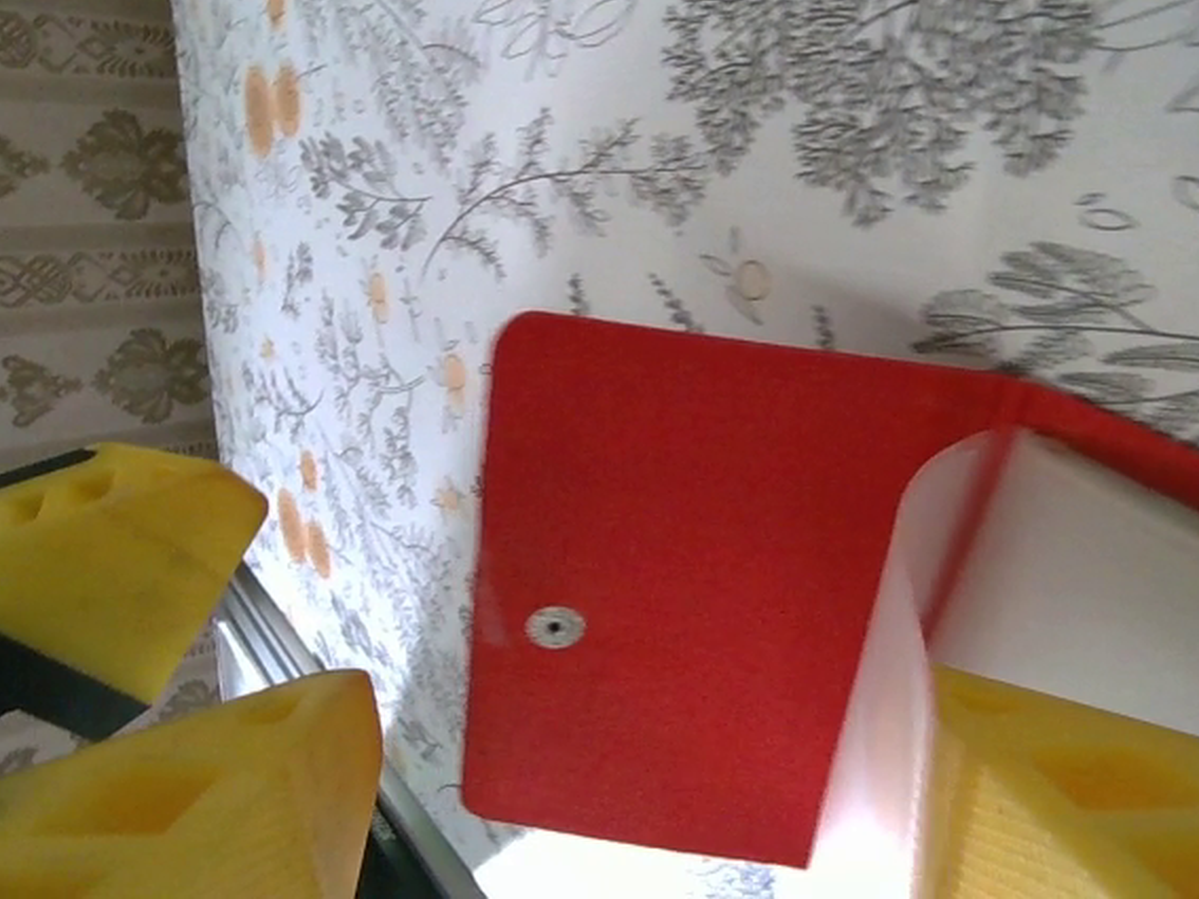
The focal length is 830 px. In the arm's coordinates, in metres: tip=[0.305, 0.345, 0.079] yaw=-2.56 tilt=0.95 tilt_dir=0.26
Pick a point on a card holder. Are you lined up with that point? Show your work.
Card holder: pixel (715, 561)
Spot straight below the gripper: (895, 588)
Error right in the image ≈ -0.019 m
Error up in the image ≈ 0.003 m
Image right, in the arm's axes = (cos(yaw), sin(yaw)) = (cos(-2.56), sin(-2.56)) = (-0.836, -0.549)
Image up, in the arm's axes = (-sin(yaw), cos(yaw)) = (0.549, -0.836)
Move = error right × image right + error up × image up = -0.019 × (-0.836, -0.549) + 0.003 × (0.549, -0.836) = (0.018, 0.008) m
Goal = tip + move = (0.305, 0.345) + (0.018, 0.008) = (0.323, 0.353) m
Distance to move = √(0.018² + 0.008²) = 0.01970 m
Lined up (within 0.02 m)? 0.01970 < 0.02, so yes
